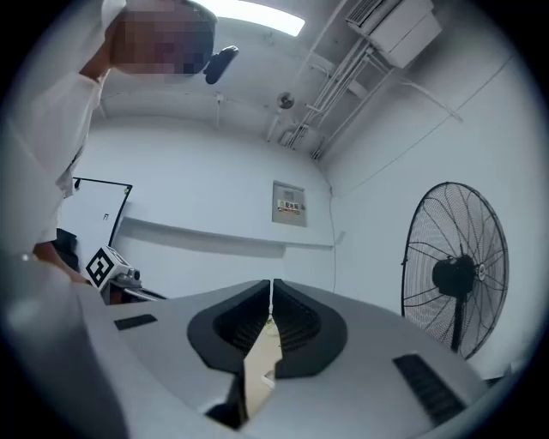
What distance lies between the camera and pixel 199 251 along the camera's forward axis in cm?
112.9

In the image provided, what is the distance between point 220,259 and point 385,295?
1.660 meters

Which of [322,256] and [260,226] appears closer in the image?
[260,226]

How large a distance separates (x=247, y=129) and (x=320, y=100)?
3.744 feet

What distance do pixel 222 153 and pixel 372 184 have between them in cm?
184.8

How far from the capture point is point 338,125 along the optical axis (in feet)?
5.657

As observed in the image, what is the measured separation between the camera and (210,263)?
3.703 feet

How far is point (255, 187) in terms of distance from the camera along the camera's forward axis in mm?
1464

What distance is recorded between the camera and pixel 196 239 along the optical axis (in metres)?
1.154

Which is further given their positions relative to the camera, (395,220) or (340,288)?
(340,288)

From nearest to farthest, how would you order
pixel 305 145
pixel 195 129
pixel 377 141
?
1. pixel 377 141
2. pixel 195 129
3. pixel 305 145

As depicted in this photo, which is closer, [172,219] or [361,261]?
[172,219]

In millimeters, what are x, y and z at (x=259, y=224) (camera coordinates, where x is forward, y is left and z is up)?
(1307, 163, -71)

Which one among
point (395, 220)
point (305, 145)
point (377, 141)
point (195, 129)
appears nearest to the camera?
point (395, 220)

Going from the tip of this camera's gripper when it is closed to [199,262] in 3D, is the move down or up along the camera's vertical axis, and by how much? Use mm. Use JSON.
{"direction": "down", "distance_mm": 379}

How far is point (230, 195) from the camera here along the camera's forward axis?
130.5 centimetres

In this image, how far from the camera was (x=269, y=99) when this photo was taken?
54.18 inches

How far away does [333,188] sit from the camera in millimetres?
1896

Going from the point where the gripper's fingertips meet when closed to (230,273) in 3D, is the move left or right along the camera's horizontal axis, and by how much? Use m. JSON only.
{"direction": "left", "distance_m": 0.431}

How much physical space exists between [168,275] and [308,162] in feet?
7.934

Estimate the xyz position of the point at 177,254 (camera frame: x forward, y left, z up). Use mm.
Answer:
(1038, 924, -351)

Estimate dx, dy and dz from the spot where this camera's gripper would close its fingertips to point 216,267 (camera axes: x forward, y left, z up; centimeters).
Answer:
(103.2, 55.8, -42.6)

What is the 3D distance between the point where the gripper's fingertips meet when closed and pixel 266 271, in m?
1.305

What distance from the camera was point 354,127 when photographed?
1505 millimetres

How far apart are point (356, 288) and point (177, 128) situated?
3.136 meters

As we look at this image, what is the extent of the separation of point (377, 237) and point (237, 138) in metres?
2.188

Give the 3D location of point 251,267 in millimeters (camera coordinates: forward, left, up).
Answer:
(1260, 242, -517)
